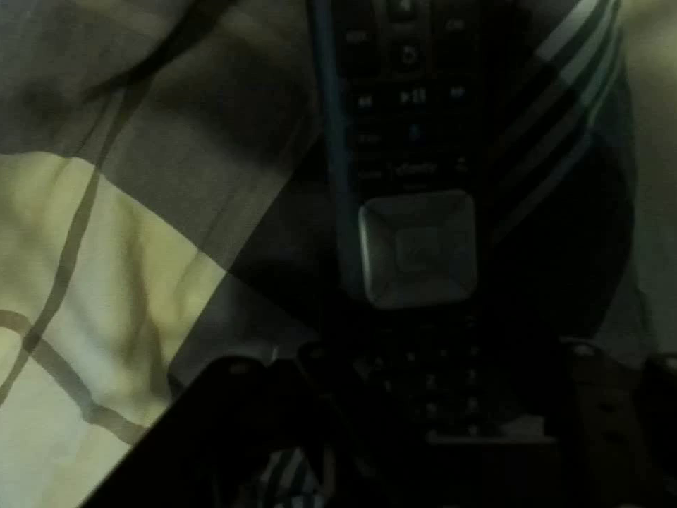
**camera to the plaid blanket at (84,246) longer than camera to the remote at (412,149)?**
yes

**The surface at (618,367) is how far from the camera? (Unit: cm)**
~12.6 centimetres

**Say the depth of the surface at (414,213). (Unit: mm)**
~142 millimetres

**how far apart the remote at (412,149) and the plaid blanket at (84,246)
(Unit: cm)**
~13.7 centimetres

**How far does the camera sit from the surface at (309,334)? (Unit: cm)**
~20.7 centimetres

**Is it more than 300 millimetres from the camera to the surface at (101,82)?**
no

